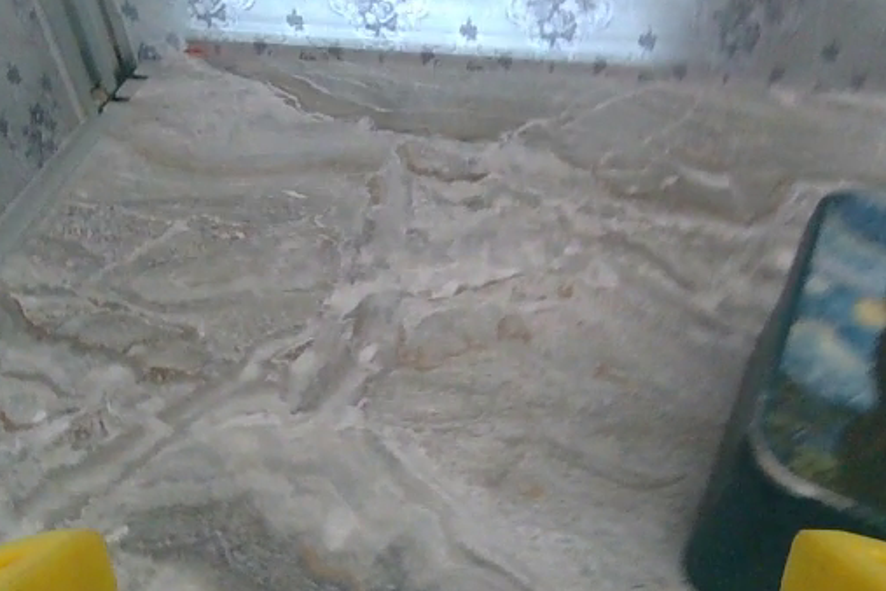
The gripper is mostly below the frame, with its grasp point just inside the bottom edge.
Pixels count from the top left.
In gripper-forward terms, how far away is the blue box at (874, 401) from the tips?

7.4 centimeters

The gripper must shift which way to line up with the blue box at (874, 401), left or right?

Right

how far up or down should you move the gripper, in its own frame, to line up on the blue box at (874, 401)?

Down: 2.2 centimeters

